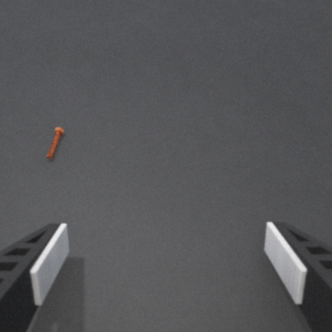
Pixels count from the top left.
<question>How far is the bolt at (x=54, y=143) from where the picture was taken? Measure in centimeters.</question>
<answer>17.6 cm</answer>
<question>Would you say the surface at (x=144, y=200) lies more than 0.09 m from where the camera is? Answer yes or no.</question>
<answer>yes</answer>
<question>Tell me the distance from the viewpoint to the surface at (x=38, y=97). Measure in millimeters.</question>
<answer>212 mm</answer>
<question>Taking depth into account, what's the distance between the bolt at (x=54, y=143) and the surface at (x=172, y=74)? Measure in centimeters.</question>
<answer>9.8 cm</answer>
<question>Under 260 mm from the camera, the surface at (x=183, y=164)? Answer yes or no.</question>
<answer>yes</answer>
